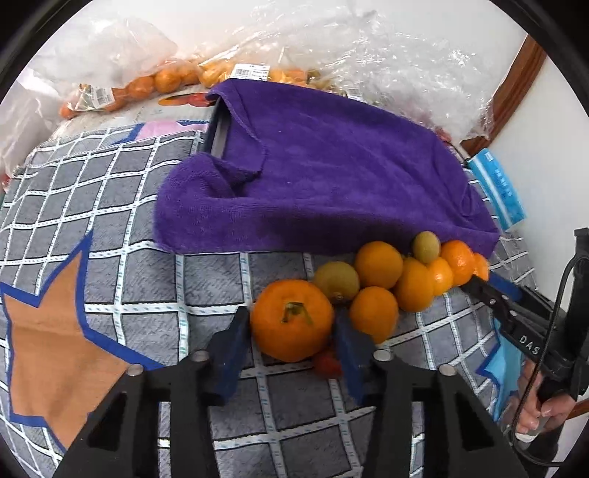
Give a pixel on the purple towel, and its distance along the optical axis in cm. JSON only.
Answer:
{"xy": [331, 173], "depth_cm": 19.4}

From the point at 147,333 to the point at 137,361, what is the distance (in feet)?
0.058

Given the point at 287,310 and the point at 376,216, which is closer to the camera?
the point at 287,310

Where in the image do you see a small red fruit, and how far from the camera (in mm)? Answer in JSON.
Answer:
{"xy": [328, 362], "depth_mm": 107}

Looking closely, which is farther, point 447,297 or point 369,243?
point 447,297

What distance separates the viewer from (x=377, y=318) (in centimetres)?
11.8

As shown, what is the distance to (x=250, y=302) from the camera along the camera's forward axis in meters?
0.128

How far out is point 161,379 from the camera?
6.4 cm

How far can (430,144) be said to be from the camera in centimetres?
27.1

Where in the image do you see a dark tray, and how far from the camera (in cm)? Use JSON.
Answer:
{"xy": [217, 136], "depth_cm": 16.8}

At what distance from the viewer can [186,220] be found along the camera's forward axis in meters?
0.114

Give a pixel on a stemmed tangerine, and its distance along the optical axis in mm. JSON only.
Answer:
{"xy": [293, 320], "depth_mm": 95}

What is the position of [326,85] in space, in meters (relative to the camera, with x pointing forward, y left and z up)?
(0.255, -0.052, 0.244)

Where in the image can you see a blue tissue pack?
(497, 188)

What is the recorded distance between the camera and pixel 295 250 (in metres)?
0.148

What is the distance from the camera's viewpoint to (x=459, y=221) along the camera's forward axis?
211 mm

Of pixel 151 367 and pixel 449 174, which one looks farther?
pixel 449 174

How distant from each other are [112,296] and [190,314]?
0.171ft

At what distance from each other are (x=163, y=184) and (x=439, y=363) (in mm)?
232

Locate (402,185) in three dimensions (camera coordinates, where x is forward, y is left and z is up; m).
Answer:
(0.215, -0.120, 0.075)

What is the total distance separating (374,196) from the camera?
0.194 m
